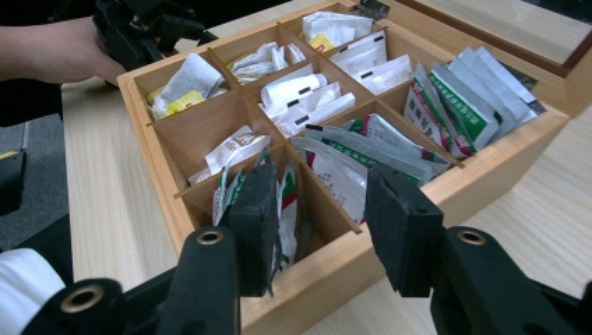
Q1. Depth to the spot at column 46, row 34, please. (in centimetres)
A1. 29.1 centimetres

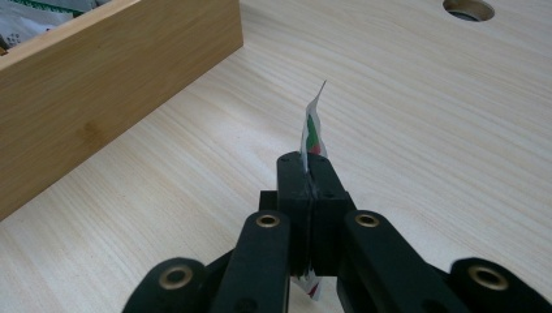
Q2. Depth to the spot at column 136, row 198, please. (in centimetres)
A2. 17.4 centimetres

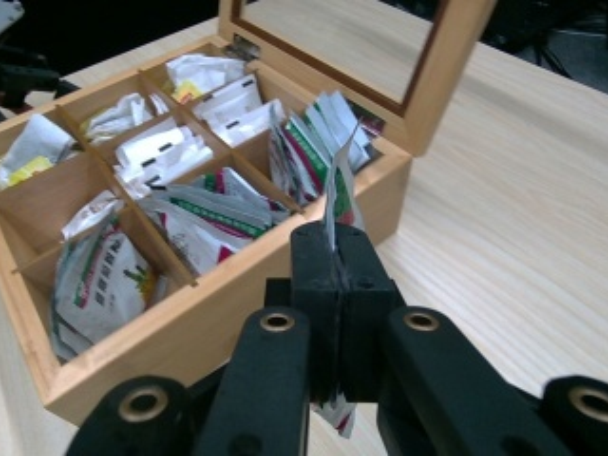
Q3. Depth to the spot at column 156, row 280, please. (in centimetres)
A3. 26.2 centimetres

